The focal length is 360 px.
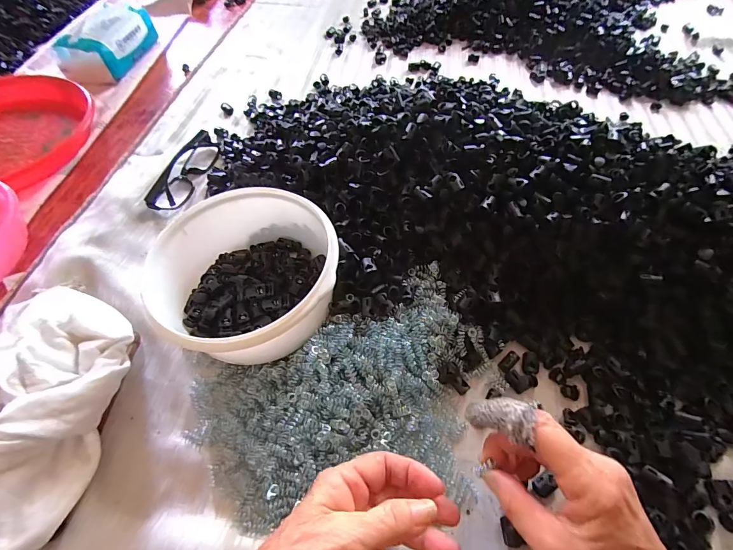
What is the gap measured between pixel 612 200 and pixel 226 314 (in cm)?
37.1

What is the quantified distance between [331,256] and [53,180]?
45.4 cm

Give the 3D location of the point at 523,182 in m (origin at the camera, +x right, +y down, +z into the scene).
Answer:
(0.148, -0.087, 0.337)

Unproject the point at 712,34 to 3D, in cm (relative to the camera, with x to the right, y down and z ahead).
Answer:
(63.0, -43.9, 65.3)

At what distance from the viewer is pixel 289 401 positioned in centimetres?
29.7

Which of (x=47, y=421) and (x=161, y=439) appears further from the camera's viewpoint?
(x=161, y=439)

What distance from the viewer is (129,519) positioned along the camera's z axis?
0.268m

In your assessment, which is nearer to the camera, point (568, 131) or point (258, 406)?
point (258, 406)

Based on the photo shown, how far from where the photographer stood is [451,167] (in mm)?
349

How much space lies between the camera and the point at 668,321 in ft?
1.049

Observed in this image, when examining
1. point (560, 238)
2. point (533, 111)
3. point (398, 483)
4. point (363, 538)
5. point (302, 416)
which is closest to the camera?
point (363, 538)

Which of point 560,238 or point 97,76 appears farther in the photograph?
point 97,76

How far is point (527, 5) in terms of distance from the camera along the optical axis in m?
0.634

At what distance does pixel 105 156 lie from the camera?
514 millimetres

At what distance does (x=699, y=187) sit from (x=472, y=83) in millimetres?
349

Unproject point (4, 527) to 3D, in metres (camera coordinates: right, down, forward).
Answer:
(-0.245, 0.171, 0.242)

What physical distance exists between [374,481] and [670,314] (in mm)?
296

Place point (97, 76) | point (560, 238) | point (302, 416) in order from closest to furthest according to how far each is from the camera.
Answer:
point (302, 416), point (560, 238), point (97, 76)

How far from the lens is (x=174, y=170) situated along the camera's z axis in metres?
0.464

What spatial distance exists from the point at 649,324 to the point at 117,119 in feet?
2.440

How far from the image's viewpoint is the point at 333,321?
323mm

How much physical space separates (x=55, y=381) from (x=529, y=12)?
840 mm

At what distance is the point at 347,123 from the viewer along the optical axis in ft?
1.286
